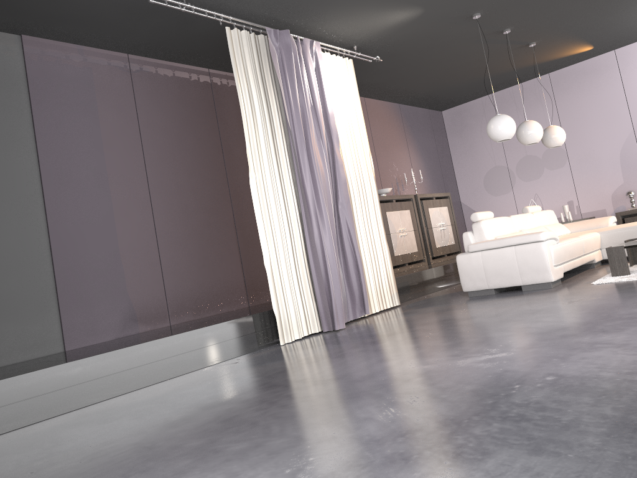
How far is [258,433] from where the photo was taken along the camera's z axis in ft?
7.26

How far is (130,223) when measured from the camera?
16.8 feet

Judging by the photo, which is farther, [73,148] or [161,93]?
[161,93]

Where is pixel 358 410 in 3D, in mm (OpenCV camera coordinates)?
(164, 822, 2281)

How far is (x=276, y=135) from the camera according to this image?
16.9 feet

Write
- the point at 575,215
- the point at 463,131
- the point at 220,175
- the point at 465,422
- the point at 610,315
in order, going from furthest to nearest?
1. the point at 463,131
2. the point at 575,215
3. the point at 220,175
4. the point at 610,315
5. the point at 465,422

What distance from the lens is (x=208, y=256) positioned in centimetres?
570

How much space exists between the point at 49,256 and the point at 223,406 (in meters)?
2.52

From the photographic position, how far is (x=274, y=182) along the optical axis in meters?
4.98

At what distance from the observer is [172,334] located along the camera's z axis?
4.15 m

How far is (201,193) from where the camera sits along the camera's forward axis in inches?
228

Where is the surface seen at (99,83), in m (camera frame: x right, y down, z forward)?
(-2.05, -1.21, 5.17)

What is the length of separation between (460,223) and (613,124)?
2.94 meters

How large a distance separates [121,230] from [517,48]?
5.69 meters

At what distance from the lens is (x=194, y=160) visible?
582 cm

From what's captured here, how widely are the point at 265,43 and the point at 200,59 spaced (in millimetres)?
1036

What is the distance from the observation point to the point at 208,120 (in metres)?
6.07

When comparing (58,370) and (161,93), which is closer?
(58,370)

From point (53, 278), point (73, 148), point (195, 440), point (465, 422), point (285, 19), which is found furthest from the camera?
point (285, 19)

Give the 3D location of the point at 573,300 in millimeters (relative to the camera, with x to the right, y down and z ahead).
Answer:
(1932, 671, 4178)

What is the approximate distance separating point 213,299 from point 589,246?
4123 mm

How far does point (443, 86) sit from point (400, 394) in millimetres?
7081

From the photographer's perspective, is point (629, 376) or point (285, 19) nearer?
point (629, 376)
